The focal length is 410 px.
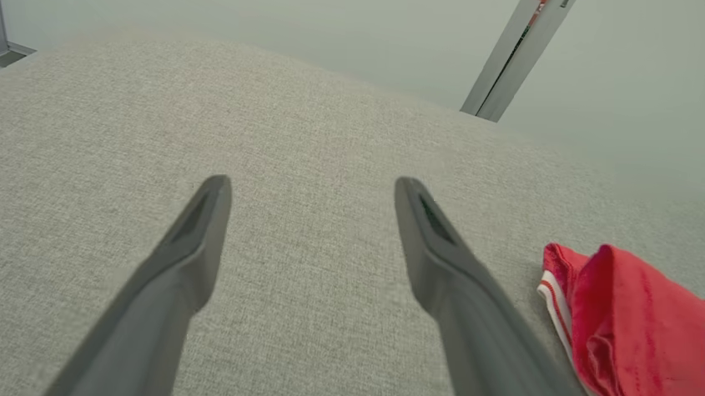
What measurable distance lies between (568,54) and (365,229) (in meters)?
0.62

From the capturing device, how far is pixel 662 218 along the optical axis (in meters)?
0.41

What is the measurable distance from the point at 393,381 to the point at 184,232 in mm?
154

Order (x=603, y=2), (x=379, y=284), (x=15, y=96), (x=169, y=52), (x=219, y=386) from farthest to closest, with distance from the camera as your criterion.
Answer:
(x=603, y=2) > (x=169, y=52) > (x=15, y=96) > (x=379, y=284) > (x=219, y=386)

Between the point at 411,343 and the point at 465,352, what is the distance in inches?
6.17

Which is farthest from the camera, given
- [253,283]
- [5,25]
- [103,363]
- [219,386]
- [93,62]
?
[5,25]

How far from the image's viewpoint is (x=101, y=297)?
0.18m

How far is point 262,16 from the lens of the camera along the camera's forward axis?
2.282 feet

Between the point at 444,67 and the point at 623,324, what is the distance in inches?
23.56

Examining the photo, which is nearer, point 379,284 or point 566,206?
point 379,284

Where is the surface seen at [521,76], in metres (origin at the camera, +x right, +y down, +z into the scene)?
(0.294, -0.215, 0.732)

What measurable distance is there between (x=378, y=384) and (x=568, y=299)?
121 millimetres

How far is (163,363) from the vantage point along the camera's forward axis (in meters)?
0.07

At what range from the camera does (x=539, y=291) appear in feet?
0.84

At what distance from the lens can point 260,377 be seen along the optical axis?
0.18 meters

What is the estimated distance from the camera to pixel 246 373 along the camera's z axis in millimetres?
182

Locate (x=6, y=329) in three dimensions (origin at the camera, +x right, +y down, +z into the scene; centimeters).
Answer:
(-15.0, 5.9, 15.9)

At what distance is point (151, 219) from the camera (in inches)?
8.58

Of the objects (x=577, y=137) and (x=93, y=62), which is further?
(x=577, y=137)

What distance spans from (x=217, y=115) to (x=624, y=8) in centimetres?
67.2

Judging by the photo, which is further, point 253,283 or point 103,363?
point 253,283

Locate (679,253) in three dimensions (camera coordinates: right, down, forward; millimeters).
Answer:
(268, 45, 362)

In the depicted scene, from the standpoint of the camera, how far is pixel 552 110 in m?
0.77
